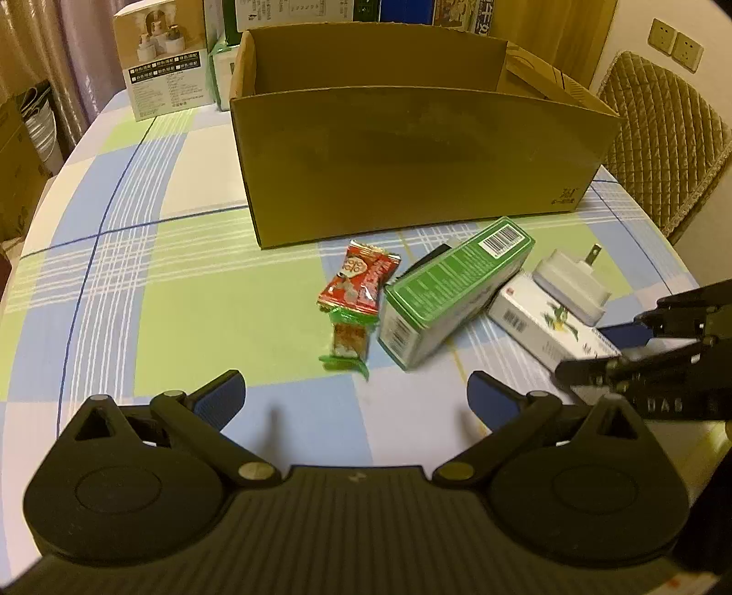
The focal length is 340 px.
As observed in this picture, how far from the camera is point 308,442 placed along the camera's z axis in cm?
18.1

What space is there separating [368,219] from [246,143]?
11.5 cm

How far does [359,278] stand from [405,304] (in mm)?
65

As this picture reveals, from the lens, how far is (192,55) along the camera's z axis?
34.4cm

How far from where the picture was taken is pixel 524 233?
0.213m

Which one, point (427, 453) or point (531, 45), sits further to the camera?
point (531, 45)

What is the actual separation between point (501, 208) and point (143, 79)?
1.616 ft

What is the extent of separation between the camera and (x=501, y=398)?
4.21 inches

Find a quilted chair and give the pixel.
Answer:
[663, 133]

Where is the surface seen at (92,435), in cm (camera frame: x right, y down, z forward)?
(-7.1, 3.9, 6.5)

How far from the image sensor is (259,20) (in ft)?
1.028

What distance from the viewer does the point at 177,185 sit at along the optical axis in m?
0.307

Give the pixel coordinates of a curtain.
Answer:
[50,41]

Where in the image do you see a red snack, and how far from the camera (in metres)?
(357,293), 0.228 metres

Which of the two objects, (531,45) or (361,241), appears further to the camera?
(531,45)

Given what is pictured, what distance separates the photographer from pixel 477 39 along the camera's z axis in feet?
1.064

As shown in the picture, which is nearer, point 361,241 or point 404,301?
point 404,301

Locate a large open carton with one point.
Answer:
[411,155]

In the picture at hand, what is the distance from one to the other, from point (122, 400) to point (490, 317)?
266mm

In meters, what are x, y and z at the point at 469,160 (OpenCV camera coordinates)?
(0.084, -0.098, 0.233)

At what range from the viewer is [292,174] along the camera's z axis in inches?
8.32

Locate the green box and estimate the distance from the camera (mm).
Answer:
(452,293), 181 mm

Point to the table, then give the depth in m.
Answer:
[137,284], 0.236 m
